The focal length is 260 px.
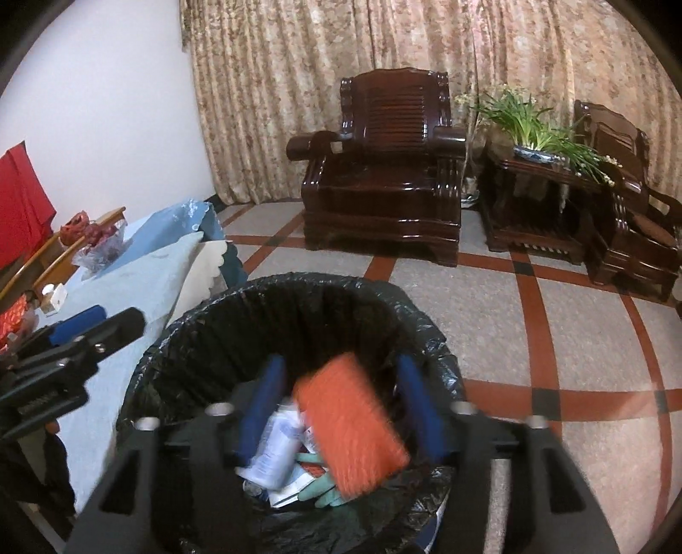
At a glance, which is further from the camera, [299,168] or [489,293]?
[299,168]

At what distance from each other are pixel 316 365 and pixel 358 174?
122.4cm

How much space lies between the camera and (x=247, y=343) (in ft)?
1.11

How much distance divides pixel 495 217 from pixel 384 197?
0.60 m

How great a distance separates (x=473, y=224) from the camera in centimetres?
145.2

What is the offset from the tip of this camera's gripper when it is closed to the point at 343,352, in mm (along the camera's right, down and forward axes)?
(2, 42, 197)

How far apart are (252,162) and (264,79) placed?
0.80 meters

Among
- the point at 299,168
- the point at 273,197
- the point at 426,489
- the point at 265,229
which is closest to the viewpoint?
the point at 426,489

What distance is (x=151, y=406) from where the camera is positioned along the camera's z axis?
0.703 feet

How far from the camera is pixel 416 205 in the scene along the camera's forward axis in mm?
1064

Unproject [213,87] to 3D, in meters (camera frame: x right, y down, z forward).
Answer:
(-1.188, -1.893, 1.666)

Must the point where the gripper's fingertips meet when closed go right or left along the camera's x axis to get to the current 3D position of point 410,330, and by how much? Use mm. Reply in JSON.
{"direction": "right", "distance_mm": 62}

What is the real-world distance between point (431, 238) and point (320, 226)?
555 millimetres

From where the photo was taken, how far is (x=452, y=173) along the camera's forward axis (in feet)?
3.18

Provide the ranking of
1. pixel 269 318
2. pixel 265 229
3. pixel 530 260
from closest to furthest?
1. pixel 269 318
2. pixel 530 260
3. pixel 265 229

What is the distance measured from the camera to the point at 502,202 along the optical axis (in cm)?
105.2

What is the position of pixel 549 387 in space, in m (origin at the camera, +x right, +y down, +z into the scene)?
(0.665, 0.310, 0.595)

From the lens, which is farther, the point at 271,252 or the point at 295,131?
the point at 295,131

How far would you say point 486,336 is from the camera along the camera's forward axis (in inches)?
31.91

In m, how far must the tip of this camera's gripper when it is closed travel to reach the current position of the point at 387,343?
0.14

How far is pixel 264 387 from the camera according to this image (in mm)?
92

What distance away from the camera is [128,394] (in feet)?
0.66

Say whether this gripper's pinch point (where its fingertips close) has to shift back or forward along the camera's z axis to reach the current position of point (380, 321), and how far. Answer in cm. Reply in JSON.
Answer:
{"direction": "forward", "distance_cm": 13.7}

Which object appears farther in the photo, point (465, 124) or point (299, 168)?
point (299, 168)

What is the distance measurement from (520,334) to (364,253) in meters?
0.85

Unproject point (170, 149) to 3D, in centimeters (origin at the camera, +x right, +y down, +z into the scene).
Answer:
(-155.1, -127.9, 174.3)

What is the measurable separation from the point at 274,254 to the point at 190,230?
0.59 m
